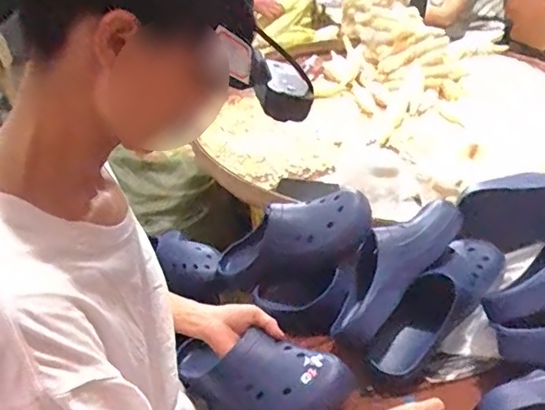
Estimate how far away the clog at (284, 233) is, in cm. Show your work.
Opposite edges: (218, 262), (371, 217)
Real size ≈ 27.5 cm
Size in pixels = √((371 − 218)² + (262 − 217)²) = 159 px
Focal length ≈ 540 px
Depth = focal length × real size / size in pixels = 540 × 27.5 / 159 = 93.4 cm
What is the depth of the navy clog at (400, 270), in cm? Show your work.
Opposite edges: (443, 200), (331, 336)
Real size ≈ 26.6 cm
Size in pixels = √((443 − 331)² + (336 − 200)²) = 176 px
Depth = focal length × real size / size in pixels = 540 × 26.6 / 176 = 81.6 cm
